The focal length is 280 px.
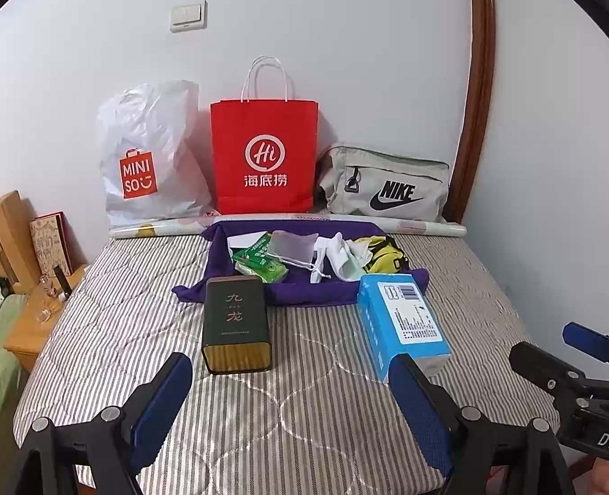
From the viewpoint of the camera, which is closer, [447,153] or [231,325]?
[231,325]

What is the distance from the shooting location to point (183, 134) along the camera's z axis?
501 mm

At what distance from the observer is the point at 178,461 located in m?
0.206

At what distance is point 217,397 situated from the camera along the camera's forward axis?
282 mm

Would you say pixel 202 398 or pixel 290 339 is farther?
pixel 290 339

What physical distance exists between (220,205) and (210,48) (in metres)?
0.406

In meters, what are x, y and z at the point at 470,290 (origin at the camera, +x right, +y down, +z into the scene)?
(0.348, 0.079, 0.499)

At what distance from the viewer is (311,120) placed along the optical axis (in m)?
0.559

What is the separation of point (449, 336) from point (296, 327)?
0.821 ft

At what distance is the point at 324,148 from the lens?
0.713 meters

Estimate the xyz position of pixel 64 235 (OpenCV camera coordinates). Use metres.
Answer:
(-0.801, -0.071, 0.674)

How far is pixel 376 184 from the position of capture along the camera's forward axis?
2.062 feet

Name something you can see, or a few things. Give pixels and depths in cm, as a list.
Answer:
- sheer pouch [290, 248]: 48.6 cm
- striped bed [318, 419]: 27.2 cm
- dark tea tin [236, 324]: 30.3 cm
- purple cloth [295, 293]: 40.8 cm
- blue tissue pack [403, 320]: 33.3 cm

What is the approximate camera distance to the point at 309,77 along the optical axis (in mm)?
603

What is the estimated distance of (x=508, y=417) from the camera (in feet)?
0.854

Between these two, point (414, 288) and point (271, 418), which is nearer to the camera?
point (271, 418)

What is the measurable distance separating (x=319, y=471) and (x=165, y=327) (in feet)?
0.961

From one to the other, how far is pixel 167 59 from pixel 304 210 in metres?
0.533
